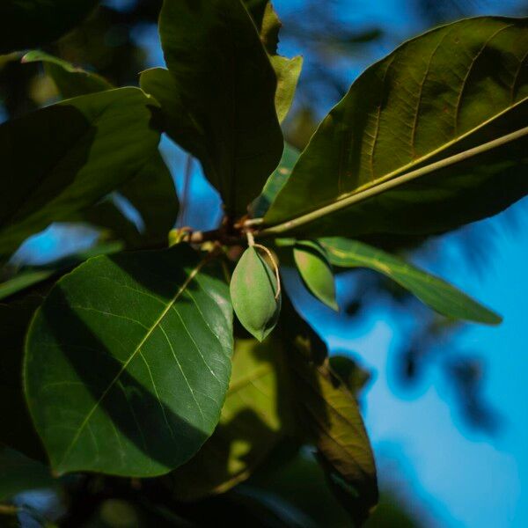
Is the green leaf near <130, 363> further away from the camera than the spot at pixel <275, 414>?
no
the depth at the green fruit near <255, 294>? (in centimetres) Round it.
65 cm
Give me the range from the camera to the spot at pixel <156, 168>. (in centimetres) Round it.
82 cm
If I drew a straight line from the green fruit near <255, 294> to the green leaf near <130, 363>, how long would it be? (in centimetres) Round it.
8 cm
